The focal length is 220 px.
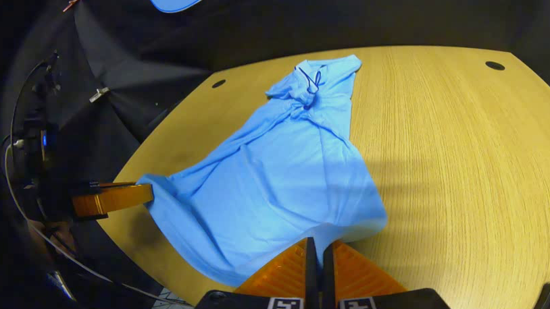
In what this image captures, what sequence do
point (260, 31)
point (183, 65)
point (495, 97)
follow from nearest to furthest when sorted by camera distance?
point (495, 97) < point (260, 31) < point (183, 65)

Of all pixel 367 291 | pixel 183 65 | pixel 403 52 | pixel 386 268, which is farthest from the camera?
pixel 183 65

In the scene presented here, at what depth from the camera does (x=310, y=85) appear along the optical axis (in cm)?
37.4

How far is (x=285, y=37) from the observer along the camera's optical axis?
0.576 m

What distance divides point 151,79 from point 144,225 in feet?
2.364

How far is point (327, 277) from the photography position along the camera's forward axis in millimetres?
90

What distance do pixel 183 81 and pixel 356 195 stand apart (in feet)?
2.806

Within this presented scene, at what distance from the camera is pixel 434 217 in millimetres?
161

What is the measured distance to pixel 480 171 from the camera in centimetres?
16.3

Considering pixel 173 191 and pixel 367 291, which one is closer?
pixel 367 291

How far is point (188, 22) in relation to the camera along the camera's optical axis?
56.2 centimetres

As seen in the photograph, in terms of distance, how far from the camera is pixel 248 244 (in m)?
0.226

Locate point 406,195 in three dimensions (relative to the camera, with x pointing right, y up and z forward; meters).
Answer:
(0.135, -0.051, 0.194)

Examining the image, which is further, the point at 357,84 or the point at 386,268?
the point at 357,84

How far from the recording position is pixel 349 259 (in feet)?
0.342

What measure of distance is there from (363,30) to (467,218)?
1.899 ft

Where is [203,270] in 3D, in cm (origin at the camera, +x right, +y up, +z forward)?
(-8.8, -14.8, 20.6)

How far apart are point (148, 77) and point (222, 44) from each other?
14.61 inches

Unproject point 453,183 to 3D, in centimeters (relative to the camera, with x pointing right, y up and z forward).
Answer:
(18.8, -4.0, 17.4)

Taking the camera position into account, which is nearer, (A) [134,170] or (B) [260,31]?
(A) [134,170]

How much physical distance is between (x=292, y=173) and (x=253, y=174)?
0.056 meters

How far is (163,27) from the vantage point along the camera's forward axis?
0.577 metres

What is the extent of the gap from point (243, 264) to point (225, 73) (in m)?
0.772
